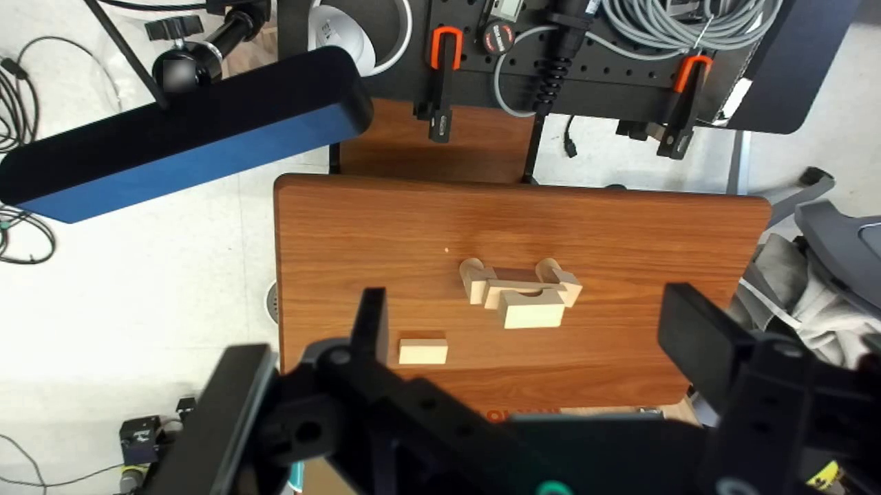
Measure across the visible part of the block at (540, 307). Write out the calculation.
True span ~ 7.2 cm
Edges: (499, 309), (564, 307)
Span in pixels = sqrt((564 - 499)**2 + (309 - 307)**2) = 65 px
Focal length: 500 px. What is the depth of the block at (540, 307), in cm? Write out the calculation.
Depth = focal length * true span / span in pixels = 500 * 7.2 / 65 = 55.4 cm
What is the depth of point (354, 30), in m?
0.473
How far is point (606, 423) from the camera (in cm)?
9.4
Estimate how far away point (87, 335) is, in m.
1.500
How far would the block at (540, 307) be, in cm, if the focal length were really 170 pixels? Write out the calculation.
Depth = focal length * true span / span in pixels = 170 * 7.2 / 65 = 18.8 cm
